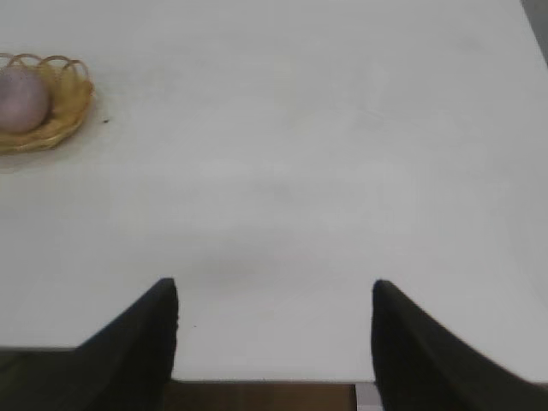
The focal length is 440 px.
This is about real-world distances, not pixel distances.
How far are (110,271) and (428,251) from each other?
271mm

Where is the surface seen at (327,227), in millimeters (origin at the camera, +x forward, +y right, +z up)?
(392, 45, -28)

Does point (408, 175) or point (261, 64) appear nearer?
point (408, 175)

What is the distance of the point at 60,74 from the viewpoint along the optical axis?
47.2 centimetres

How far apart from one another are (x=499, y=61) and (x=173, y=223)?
0.400 metres

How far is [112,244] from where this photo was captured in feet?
1.275

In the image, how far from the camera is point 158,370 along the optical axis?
4.10 inches

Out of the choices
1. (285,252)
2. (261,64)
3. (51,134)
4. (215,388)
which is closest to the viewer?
(215,388)

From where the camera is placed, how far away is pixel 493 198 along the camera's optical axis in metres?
0.404

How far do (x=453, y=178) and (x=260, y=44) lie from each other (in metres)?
0.269

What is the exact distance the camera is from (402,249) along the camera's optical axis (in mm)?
379

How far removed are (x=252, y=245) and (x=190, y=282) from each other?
0.061 meters

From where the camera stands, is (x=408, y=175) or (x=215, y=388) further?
(x=408, y=175)

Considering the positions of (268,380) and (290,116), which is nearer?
(268,380)

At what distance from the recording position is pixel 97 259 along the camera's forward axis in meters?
0.381

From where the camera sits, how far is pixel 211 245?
386 millimetres

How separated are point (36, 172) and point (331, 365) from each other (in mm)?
329

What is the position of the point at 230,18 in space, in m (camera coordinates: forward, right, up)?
(0.548, -0.057, 0.221)

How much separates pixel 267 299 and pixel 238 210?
89mm

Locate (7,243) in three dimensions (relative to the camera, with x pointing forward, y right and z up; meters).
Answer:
(0.392, -0.238, -0.042)

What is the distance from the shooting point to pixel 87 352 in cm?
8.3

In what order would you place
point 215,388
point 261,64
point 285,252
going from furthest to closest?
point 261,64 → point 285,252 → point 215,388

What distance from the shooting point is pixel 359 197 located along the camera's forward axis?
408 mm
